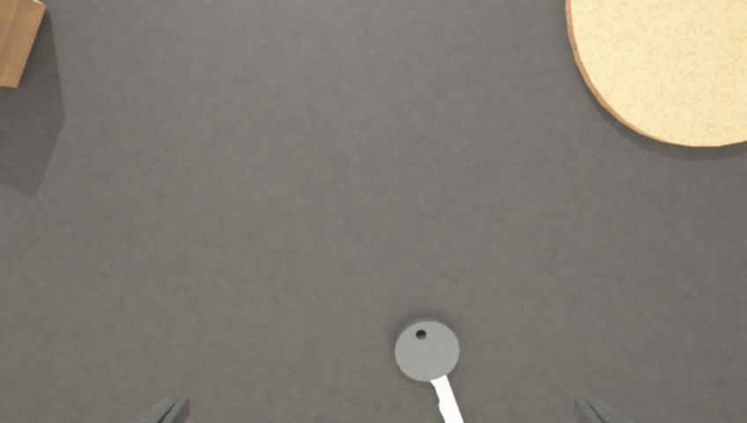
Input: Tell me the sideways offset of the spot at pixel (x=177, y=4) relative to the end effector. Report lengths in meters.
Output: 0.065 m left.
Input: how about the spot at pixel (x=177, y=4), up or down from the gripper axis in the gripper cam?
Output: Up.
Input: Need to know: does aligning with the key at (x=430, y=359) require a leftward move of the jaws?
Output: No.
Input: Does the direction the gripper faces take it within 0.03 m of the spot at pixel (x=251, y=353)?
Output: No.
Input: How much lateral travel brings the tool tip in line with the spot at pixel (x=92, y=213) (meters)?
Output: 0.100 m left.
Input: depth of the key at (x=430, y=359)
Report lengths in meters.
Output: 0.164 m.
